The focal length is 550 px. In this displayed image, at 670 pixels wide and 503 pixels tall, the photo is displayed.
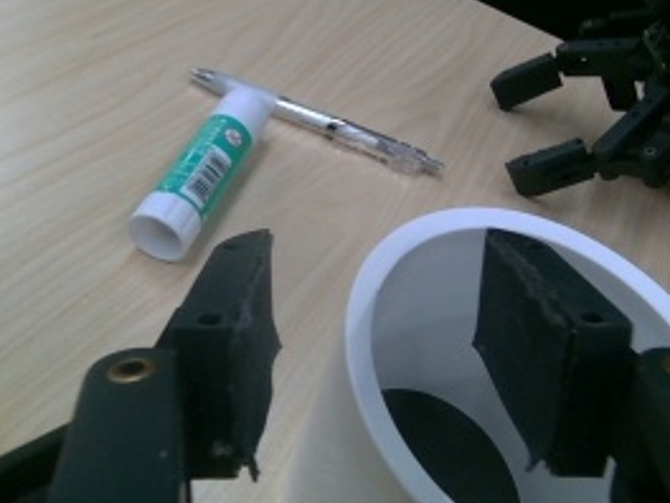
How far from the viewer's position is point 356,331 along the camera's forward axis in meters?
0.100

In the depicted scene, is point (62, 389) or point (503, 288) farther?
point (62, 389)

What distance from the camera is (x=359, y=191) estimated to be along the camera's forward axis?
0.912 feet

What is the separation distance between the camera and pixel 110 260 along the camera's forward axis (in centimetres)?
21.9

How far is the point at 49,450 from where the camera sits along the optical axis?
65mm

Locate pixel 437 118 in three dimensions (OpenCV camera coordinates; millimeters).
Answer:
(63, -82, 337)

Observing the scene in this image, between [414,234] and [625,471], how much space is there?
69mm

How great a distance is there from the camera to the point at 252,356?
0.082 m

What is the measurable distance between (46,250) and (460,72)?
11.37 inches

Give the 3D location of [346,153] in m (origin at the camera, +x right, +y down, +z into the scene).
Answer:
(0.006, -0.053, 0.296)

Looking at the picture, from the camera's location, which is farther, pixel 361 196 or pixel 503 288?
pixel 361 196

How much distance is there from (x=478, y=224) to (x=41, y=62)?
0.269 m

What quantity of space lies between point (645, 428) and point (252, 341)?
52 mm

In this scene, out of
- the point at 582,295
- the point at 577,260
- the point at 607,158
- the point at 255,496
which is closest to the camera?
the point at 582,295

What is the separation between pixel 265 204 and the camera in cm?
25.7

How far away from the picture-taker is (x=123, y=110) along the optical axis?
0.913ft

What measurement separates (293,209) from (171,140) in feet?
0.236

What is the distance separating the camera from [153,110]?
0.283 m

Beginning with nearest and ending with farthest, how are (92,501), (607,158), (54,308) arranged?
(92,501), (54,308), (607,158)

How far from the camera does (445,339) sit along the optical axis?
0.160 m

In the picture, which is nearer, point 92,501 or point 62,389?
point 92,501

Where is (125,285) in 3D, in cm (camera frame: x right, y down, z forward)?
(-8.1, 1.3, 21.3)
